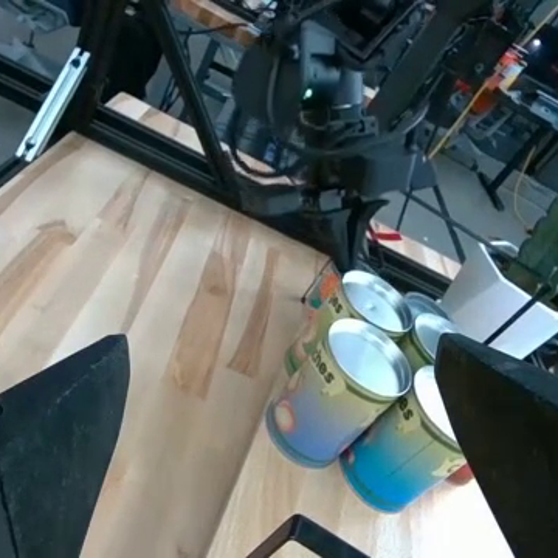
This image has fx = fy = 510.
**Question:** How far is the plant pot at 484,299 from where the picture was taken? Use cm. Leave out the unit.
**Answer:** 59.1

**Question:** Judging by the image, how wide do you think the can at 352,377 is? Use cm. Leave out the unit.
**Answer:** 6.1

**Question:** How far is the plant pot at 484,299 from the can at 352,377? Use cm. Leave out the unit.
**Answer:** 33.7

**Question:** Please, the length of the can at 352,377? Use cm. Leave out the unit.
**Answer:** 11.5

